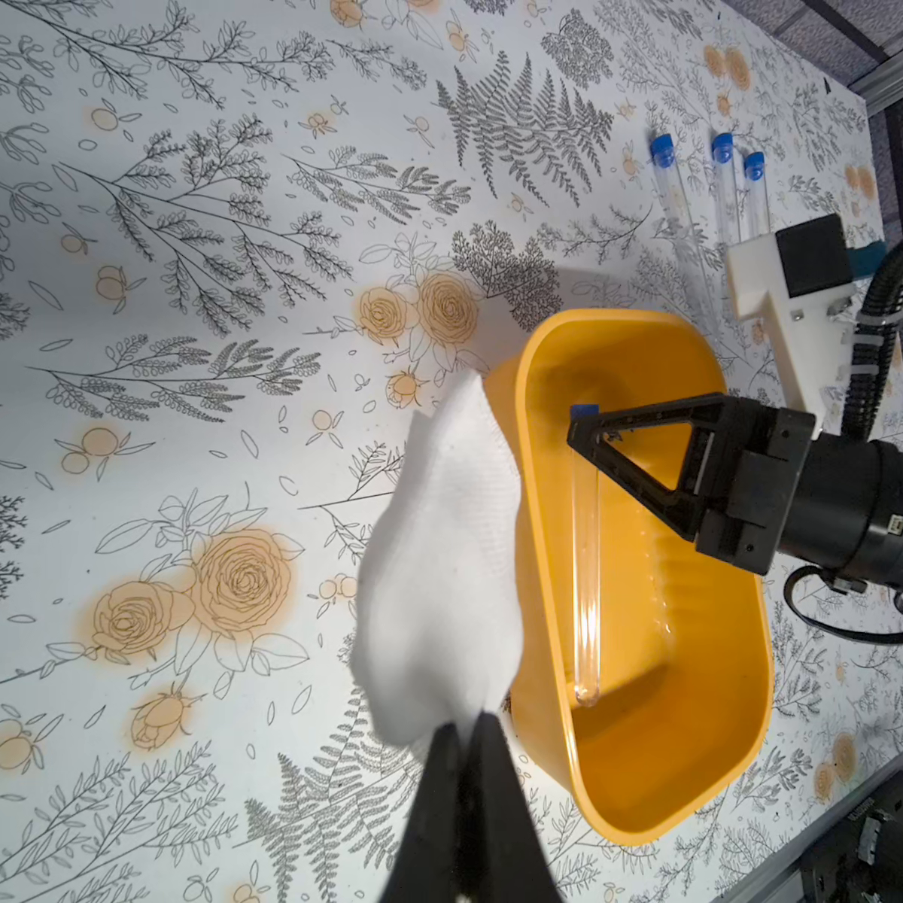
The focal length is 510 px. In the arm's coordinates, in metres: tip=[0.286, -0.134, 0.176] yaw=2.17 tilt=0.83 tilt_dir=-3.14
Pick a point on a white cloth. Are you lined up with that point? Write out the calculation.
White cloth: at (440, 625)
Where the gripper would land if lowered vertically: (277, 628)
Error right in the picture ≈ -0.006 m (measured parallel to the ground, though from here the point appears right of the landing spot)
Error up in the picture ≈ 0.019 m
Picture right, in the arm's axes = (cos(yaw), sin(yaw)) = (cos(2.17), sin(2.17)) = (-0.564, 0.826)
Picture up, in the arm's axes = (-sin(yaw), cos(yaw)) = (-0.826, -0.564)
Move = error right · picture right + error up · picture up = -0.006 · (-0.564, 0.826) + 0.019 · (-0.826, -0.564) = (-0.012, -0.016) m
Target = tip + move = (0.286, -0.134) + (-0.012, -0.016) = (0.274, -0.150) m
Length of the move = √((-0.012)² + (-0.016)²) = 0.02000 m
Lined up (within 0.02 m)? 0.02000 ≥ 0.02, so no
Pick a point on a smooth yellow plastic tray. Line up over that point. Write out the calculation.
Smooth yellow plastic tray: at (646, 754)
Where the gripper would land if lowered vertically: (277, 628)
Error right in the picture ≈ 0.203 m
Error up in the picture ≈ -0.077 m
Picture right, in the arm's axes = (cos(yaw), sin(yaw)) = (cos(2.17), sin(2.17)) = (-0.564, 0.826)
Picture up, in the arm's axes = (-sin(yaw), cos(yaw)) = (-0.826, -0.564)
Move = error right · picture right + error up · picture up = 0.203 · (-0.564, 0.826) + (-0.077) · (-0.826, -0.564) = (-0.051, 0.211) m
Target = tip + move = (0.286, -0.134) + (-0.051, 0.211) = (0.235, 0.077) m
Length of the move = √((-0.051)² + 0.211²) = 0.217 m
Lined up before the move (within 0.02 m)? 0.217 ≥ 0.02, so no
